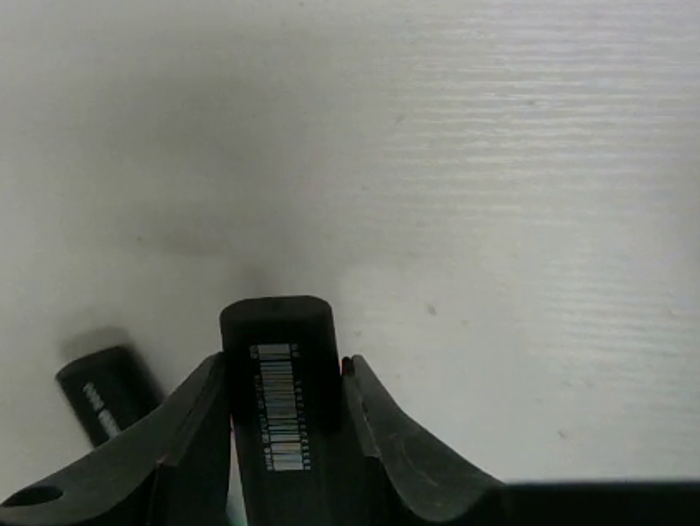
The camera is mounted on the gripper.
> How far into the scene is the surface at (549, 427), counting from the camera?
Roughly 0.194 metres.
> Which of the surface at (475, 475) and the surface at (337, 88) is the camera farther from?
The surface at (337, 88).
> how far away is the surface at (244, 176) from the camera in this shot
Roughly 0.167 metres.
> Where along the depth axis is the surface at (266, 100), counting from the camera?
Roughly 0.160 metres.
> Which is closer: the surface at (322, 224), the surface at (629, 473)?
The surface at (322, 224).
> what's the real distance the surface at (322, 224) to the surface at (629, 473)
Roughly 0.120 metres.
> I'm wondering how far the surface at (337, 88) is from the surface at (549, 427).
Roughly 0.114 metres.
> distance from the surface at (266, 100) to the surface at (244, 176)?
Roughly 0.020 metres.
